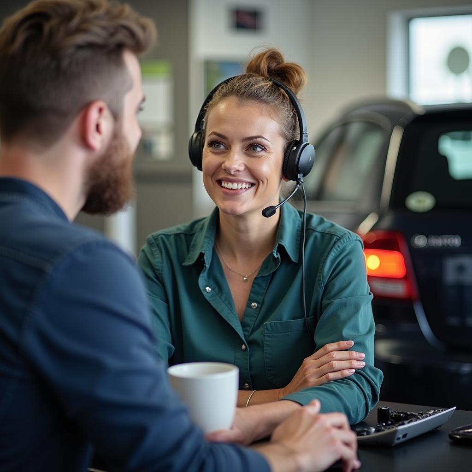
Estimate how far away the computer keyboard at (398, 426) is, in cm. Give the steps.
Opposite edges: (354, 431), (455, 408)
Physical size ~ 15.4 cm
Size in the image = sqrt((455 - 354)**2 + (431 - 408)**2) = 104 px
Focal length ~ 1240 px
Depth = focal length * physical size / size in the image = 1240 * 15.4 / 104 = 183.6 cm
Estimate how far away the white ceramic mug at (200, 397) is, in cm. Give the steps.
Opposite edges: (206, 362), (206, 434)
Physical size ~ 9.9 cm
Size in the image = 434 - 362 = 72 px
Depth = focal length * physical size / size in the image = 1240 * 9.9 / 72 = 170.5 cm
